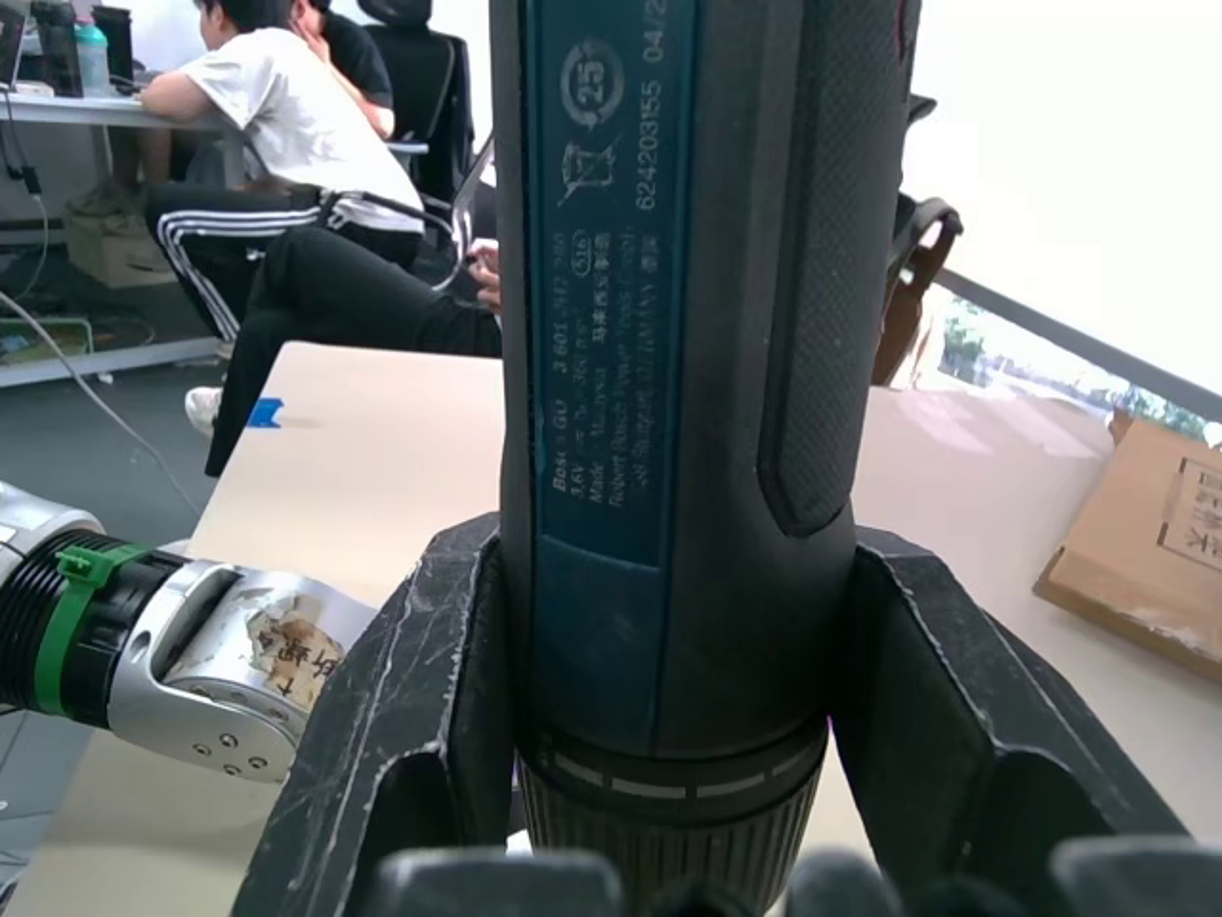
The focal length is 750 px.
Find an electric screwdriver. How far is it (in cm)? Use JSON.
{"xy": [697, 151], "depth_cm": 5.7}
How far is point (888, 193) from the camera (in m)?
0.064
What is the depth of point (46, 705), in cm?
22.6
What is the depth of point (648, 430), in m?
0.063
